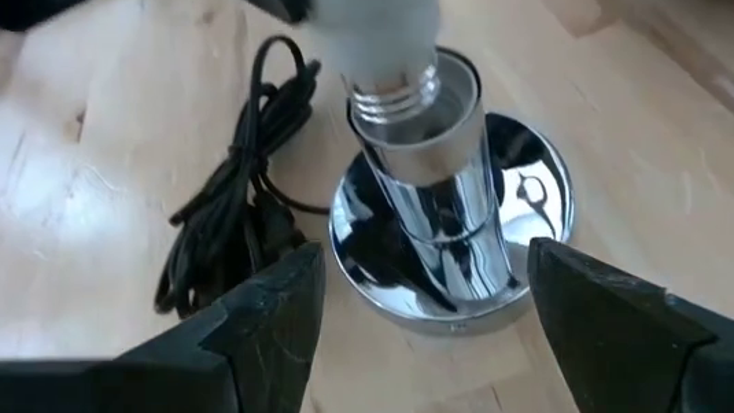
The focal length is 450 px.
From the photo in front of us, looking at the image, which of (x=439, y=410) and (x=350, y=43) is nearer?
(x=350, y=43)

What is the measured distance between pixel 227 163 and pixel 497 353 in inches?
5.68

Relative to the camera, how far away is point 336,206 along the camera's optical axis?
19.5 cm

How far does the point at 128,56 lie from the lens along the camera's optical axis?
13.85 inches

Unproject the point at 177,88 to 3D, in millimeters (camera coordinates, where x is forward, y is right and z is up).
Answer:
(308, -130, 81)

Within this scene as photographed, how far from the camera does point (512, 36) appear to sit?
9.28 inches

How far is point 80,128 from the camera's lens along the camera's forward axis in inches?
12.59

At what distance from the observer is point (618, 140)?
186 mm

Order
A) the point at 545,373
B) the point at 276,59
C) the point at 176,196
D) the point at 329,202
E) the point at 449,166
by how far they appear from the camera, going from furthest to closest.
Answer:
the point at 276,59 → the point at 176,196 → the point at 329,202 → the point at 545,373 → the point at 449,166

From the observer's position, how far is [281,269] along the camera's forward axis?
0.089m

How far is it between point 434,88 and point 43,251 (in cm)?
26.2

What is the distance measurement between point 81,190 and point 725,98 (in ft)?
1.139

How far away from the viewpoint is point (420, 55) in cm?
10.2

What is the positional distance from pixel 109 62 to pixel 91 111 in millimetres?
56

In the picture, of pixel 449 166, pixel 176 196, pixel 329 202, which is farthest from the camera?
pixel 176 196

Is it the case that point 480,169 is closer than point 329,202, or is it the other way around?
point 480,169

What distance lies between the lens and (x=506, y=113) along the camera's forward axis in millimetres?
211

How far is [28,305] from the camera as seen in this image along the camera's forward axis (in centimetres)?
24.6

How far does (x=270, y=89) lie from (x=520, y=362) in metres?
0.180

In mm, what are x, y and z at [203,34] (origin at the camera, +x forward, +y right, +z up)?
(334, -122, 129)

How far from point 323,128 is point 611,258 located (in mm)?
154

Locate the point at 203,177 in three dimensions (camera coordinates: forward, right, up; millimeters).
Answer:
(254, -91, 16)

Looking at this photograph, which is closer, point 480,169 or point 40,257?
point 480,169
